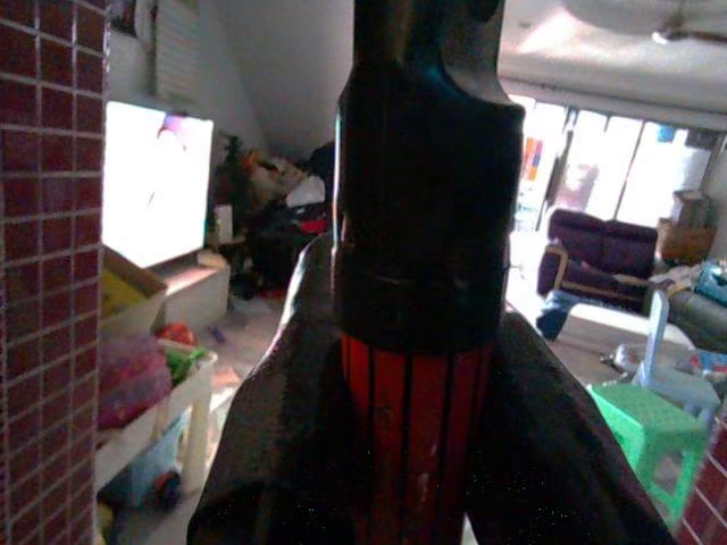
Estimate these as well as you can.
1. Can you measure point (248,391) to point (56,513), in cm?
Looks like 79.1 centimeters.
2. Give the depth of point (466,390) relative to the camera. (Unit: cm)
6.0 centimeters, roughly.
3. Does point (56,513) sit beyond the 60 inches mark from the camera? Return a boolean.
false
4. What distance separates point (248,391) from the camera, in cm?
Roughly 6.5 centimeters.
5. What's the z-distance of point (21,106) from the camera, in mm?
Roughly 471 millimeters from the viewpoint.
